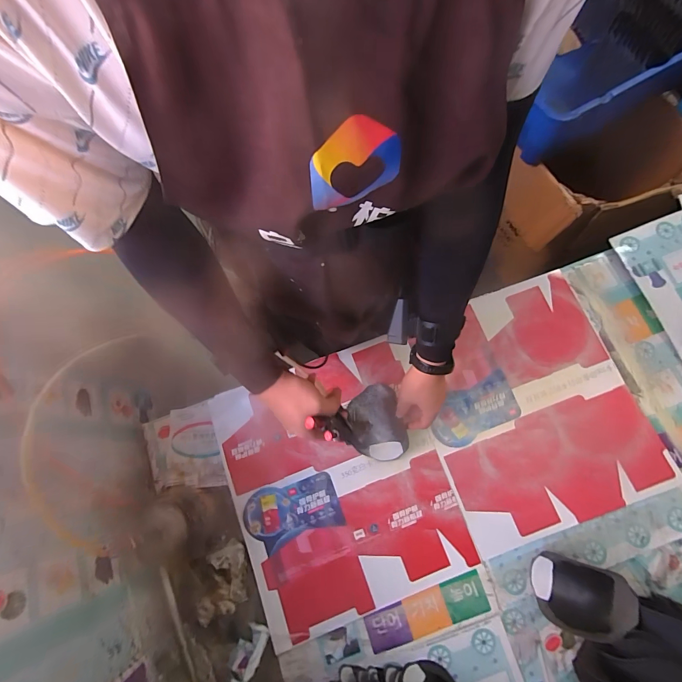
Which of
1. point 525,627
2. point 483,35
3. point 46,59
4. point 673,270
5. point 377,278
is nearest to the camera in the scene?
point 46,59

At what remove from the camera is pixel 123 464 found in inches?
26.25

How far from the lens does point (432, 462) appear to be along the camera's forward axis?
2.101ft

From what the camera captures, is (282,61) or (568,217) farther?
(568,217)

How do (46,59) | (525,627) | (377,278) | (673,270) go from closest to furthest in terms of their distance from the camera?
1. (46,59)
2. (377,278)
3. (525,627)
4. (673,270)

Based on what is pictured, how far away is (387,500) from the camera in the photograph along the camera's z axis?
63.3cm

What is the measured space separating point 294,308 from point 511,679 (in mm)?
738

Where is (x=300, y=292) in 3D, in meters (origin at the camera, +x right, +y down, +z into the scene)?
(-0.054, -0.067, 0.494)

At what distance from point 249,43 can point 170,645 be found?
82.6cm

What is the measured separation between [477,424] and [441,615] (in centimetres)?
34.3

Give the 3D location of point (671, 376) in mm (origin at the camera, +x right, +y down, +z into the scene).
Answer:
(671, 74, 648)

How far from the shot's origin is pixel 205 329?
41.5cm

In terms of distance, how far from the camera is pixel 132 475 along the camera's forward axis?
67.4 cm

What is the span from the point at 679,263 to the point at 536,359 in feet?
1.325

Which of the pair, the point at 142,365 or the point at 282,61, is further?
the point at 142,365

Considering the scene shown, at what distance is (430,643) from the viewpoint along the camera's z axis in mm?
567

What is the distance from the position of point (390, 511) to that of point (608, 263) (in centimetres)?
70.4

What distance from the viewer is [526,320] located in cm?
69.8

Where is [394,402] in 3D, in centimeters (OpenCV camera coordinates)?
(10.5, 12.0, 64.4)

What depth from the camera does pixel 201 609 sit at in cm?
60.8

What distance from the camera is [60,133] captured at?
0.808 ft

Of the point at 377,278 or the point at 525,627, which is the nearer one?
the point at 377,278

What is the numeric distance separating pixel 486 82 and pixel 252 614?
809mm
